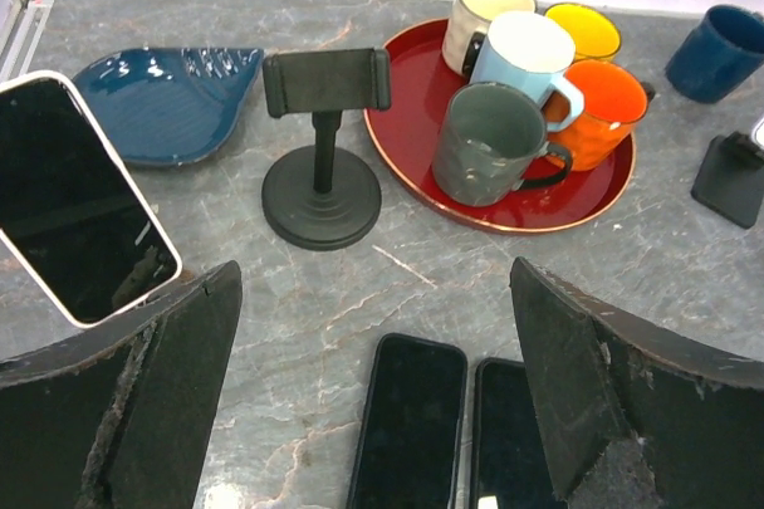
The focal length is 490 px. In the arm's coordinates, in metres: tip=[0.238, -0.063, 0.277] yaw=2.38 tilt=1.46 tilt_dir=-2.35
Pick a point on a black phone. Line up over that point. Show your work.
Black phone: at (509, 479)
Spot straight below the gripper: (330, 427)
Error right in the picture: about 0.134 m
Error up in the picture: about -0.035 m
Picture right, in the arm's axes = (cos(yaw), sin(yaw)) = (cos(2.38), sin(2.38)) = (-0.724, 0.690)
Picture up, in the arm's axes = (-sin(yaw), cos(yaw)) = (-0.690, -0.724)
Move = error right * picture right + error up * picture up = 0.134 * (-0.724, 0.690) + (-0.035) * (-0.690, -0.724) = (-0.073, 0.118) m
Goal = tip + move = (0.238, -0.063) + (-0.073, 0.118) = (0.165, 0.055) m
Length of the move = sqrt((-0.073)^2 + 0.118^2) = 0.139 m
Already lined up (within 0.02 m)? 0.139 >= 0.02, so no
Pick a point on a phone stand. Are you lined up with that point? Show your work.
Phone stand: at (319, 187)
Spot straight below the gripper: (330, 427)
Error right in the picture: about -0.021 m
Error up in the picture: about 0.194 m
Picture right, in the arm's axes = (cos(yaw), sin(yaw)) = (cos(2.38), sin(2.38)) = (-0.724, 0.690)
Picture up, in the arm's axes = (-sin(yaw), cos(yaw)) = (-0.690, -0.724)
Move = error right * picture right + error up * picture up = -0.021 * (-0.724, 0.690) + 0.194 * (-0.690, -0.724) = (-0.119, -0.155) m
Goal = tip + move = (0.238, -0.063) + (-0.119, -0.155) = (0.119, -0.218) m
Length of the move = sqrt((-0.119)^2 + (-0.155)^2) = 0.195 m
Lined up (within 0.02 m)? 0.195 >= 0.02, so no
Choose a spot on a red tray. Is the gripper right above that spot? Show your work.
Red tray: at (403, 133)
Spot straight below the gripper: (330, 427)
Error right in the picture: about 0.063 m
Error up in the picture: about 0.289 m
Picture right, in the arm's axes = (cos(yaw), sin(yaw)) = (cos(2.38), sin(2.38)) = (-0.724, 0.690)
Picture up, in the arm's axes = (-sin(yaw), cos(yaw)) = (-0.690, -0.724)
Move = error right * picture right + error up * picture up = 0.063 * (-0.724, 0.690) + 0.289 * (-0.690, -0.724) = (-0.245, -0.166) m
Goal = tip + move = (0.238, -0.063) + (-0.245, -0.166) = (-0.007, -0.229) m
Length of the move = sqrt((-0.245)^2 + (-0.166)^2) = 0.296 m
Lined up (within 0.02 m)? 0.296 >= 0.02, so no
